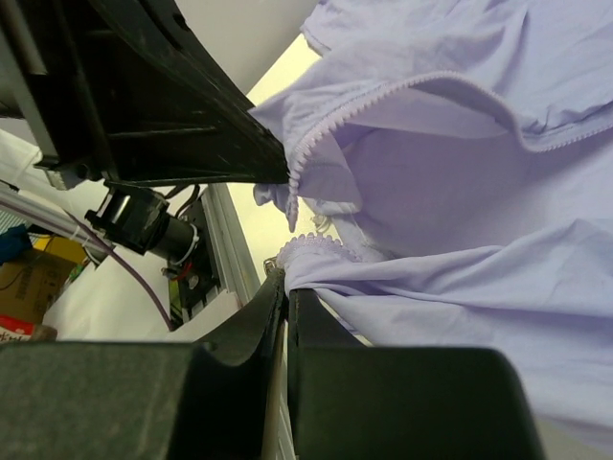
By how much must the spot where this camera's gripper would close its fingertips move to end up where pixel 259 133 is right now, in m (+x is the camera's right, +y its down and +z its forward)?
(-0.014, -0.060, 0.011)

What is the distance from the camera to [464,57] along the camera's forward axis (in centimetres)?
36.0

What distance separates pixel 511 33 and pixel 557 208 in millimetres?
192

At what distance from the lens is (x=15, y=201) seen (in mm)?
654

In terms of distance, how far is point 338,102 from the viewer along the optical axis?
0.165m

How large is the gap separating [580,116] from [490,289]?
6.04 inches

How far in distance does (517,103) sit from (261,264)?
1.009 feet

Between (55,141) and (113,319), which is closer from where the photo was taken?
(55,141)

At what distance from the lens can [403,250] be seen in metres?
0.322

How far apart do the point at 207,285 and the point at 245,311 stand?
0.427 metres

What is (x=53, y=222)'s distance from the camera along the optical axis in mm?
707

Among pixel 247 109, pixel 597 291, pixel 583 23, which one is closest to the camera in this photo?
pixel 247 109

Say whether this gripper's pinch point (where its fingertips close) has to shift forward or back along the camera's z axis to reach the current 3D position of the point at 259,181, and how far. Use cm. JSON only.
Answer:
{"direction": "forward", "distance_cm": 2.3}

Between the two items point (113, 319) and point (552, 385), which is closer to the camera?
point (552, 385)

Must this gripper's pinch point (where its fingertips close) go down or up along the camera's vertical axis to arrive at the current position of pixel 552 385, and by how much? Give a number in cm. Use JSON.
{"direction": "down", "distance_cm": 6.9}

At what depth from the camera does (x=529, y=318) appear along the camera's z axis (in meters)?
0.224

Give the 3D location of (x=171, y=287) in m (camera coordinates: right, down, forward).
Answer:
(-0.203, 0.078, 0.562)

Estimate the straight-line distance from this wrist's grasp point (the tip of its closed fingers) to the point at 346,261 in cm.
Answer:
2.3

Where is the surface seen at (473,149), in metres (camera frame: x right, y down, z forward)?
(0.131, -0.068, 0.294)

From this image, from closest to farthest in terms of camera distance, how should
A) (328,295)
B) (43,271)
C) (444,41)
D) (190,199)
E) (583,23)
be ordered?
(328,295), (583,23), (444,41), (190,199), (43,271)

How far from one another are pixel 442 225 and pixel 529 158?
0.262 ft

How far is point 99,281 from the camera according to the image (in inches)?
31.67

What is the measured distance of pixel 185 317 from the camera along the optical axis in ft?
1.658

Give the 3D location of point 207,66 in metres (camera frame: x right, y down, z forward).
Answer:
(-0.043, -0.073, 0.161)

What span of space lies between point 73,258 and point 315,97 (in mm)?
1124

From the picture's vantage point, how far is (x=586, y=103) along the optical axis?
26.9cm
